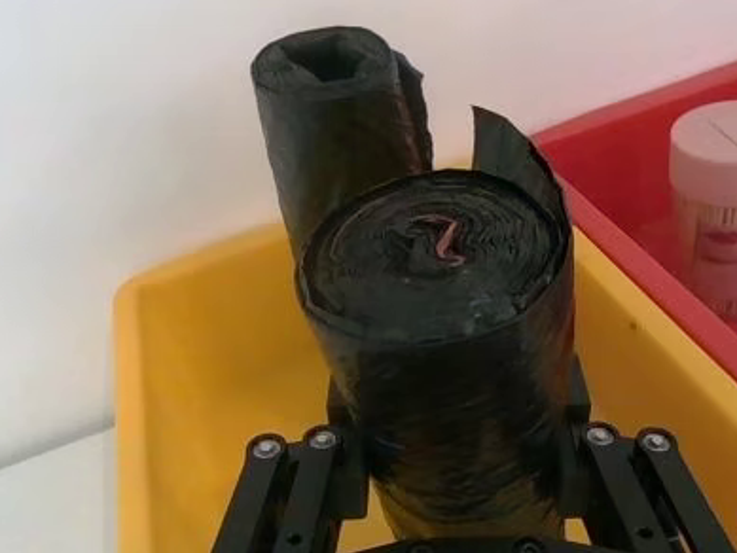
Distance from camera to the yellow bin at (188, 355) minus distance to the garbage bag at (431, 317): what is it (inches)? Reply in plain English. Behind the garbage bag at (431, 317), at a greater camera distance, sits the yellow bin at (188, 355), by 8.6 inches.
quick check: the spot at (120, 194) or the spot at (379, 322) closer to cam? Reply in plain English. Between the spot at (120, 194) and the spot at (379, 322), the one more in the foreground is the spot at (379, 322).
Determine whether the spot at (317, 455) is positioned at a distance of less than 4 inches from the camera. no
